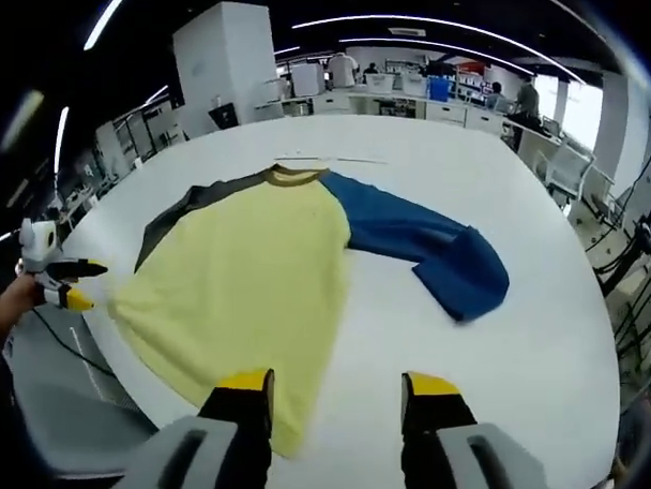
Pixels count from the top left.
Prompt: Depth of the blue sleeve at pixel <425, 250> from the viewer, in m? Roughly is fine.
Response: 0.26 metres.

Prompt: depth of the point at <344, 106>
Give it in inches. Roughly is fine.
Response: The camera is 80 inches from the point at <344, 106>.

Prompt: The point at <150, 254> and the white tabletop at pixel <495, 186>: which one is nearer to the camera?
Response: The point at <150, 254> is closer to the camera.

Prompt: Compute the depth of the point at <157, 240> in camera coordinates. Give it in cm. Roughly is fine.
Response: It's roughly 35 centimetres from the lens.

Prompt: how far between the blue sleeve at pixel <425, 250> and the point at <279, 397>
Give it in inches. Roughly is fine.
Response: About 9 inches.

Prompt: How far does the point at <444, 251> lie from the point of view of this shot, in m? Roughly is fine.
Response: 0.25 metres, roughly.

